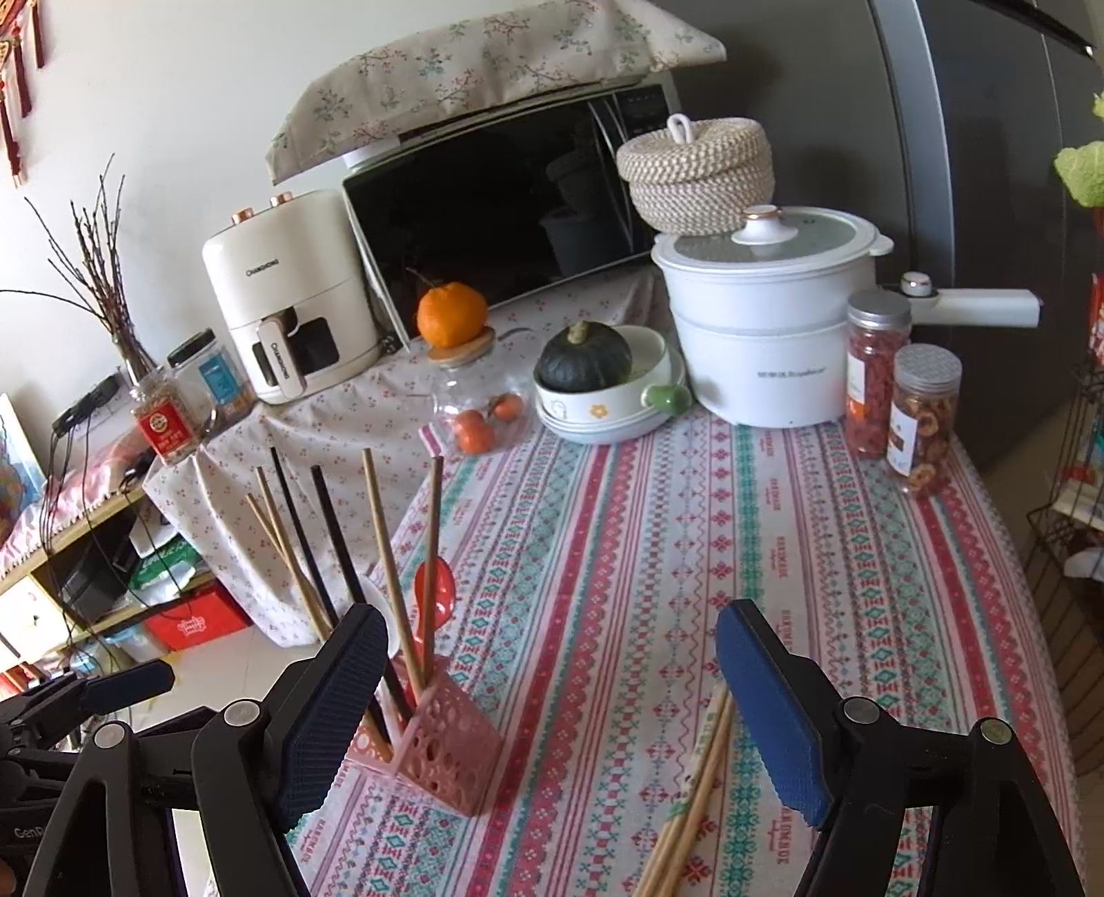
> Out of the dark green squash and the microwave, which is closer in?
The dark green squash
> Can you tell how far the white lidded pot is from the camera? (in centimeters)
41.1 cm
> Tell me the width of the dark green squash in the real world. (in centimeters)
10.2 cm
